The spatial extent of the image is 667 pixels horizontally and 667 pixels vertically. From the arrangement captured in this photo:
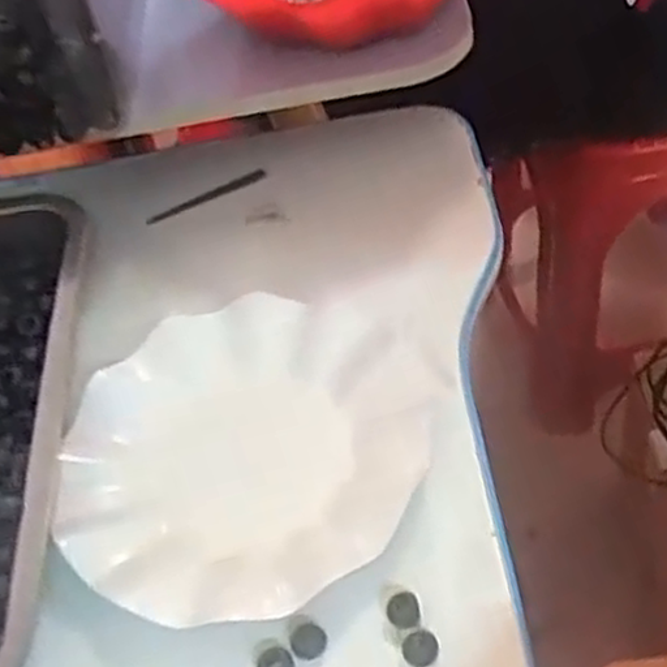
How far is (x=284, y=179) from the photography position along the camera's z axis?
0.615 meters

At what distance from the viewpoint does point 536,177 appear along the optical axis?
915 mm

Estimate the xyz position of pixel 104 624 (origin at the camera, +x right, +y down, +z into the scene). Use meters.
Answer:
(-0.101, 0.133, 0.435)

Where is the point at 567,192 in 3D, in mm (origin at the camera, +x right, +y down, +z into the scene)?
(243, -146, 919)

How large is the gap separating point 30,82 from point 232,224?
0.143 m

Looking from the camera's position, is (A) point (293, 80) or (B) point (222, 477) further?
(A) point (293, 80)

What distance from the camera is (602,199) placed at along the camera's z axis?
92.0 centimetres

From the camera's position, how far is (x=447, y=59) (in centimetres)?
55.6

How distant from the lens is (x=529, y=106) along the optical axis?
839 millimetres

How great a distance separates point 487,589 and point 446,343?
14.1 centimetres

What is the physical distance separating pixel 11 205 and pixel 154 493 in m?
0.213

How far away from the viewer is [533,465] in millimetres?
1171

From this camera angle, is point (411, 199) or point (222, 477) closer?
point (222, 477)

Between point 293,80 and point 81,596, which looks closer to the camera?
point 81,596

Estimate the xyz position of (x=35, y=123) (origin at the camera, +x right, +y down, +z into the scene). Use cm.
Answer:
(-15.8, -11.4, 53.5)

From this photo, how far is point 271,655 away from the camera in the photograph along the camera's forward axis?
1.350 feet

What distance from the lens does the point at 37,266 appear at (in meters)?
0.564

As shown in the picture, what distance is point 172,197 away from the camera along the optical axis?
61.2 centimetres

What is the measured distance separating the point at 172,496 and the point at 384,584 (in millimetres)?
117

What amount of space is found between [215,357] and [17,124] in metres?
0.166

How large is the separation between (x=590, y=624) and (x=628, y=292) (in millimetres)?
625
